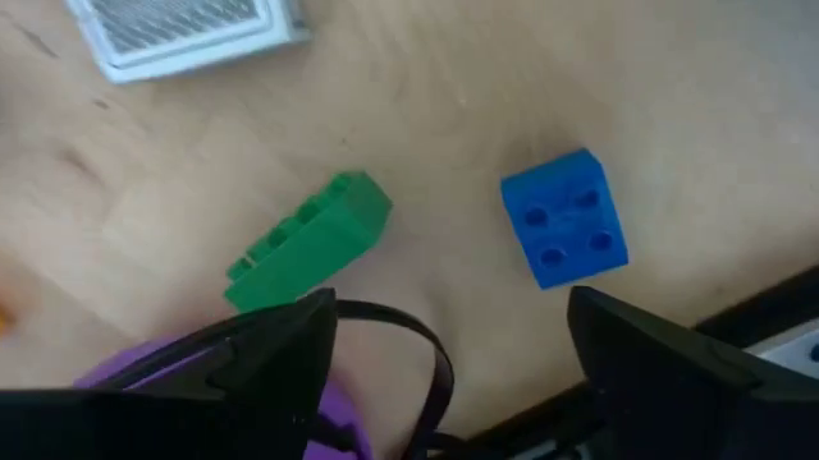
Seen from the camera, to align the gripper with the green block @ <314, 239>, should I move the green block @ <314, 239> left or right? right
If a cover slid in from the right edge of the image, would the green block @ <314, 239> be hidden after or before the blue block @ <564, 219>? after
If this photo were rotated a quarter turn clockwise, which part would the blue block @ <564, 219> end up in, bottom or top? bottom
